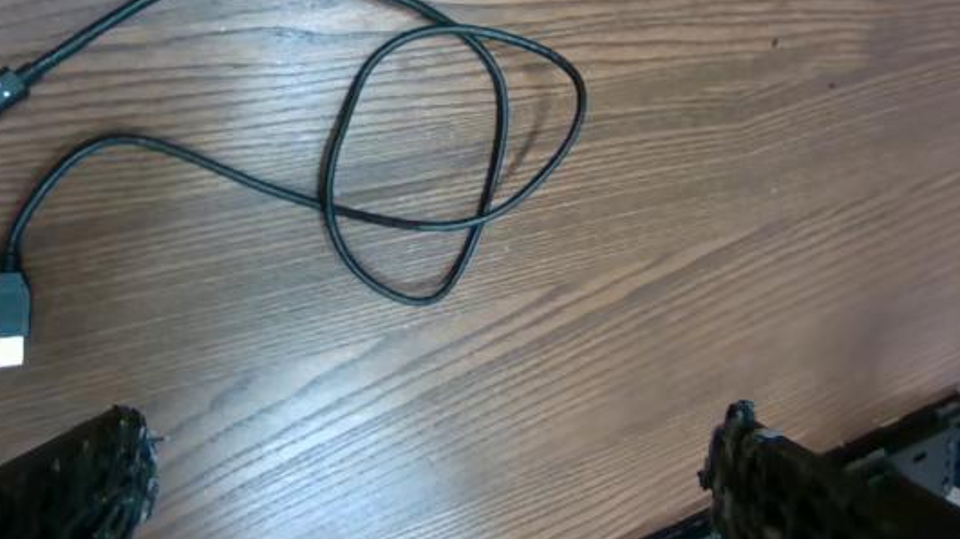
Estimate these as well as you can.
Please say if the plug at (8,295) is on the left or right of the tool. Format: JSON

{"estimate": "left"}

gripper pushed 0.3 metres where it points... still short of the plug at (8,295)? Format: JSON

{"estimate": false}

